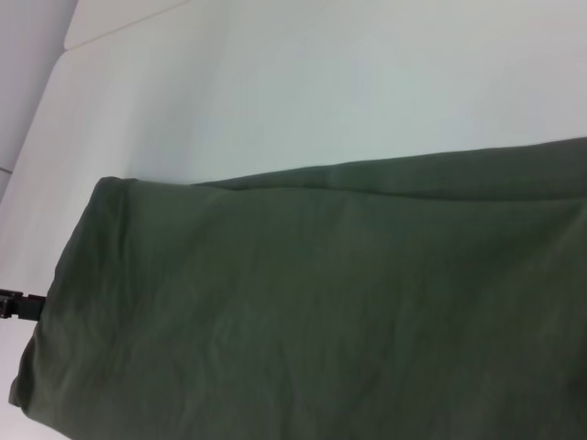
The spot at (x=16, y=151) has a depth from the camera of 85.0 cm.
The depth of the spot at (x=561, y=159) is 27.2 cm.
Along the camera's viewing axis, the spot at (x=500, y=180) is 29.0 cm out.
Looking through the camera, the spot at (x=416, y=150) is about 33.3 cm away.
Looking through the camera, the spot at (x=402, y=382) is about 28.8 cm away.
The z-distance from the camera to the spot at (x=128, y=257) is 50.4 cm.
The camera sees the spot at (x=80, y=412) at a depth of 47.3 cm.
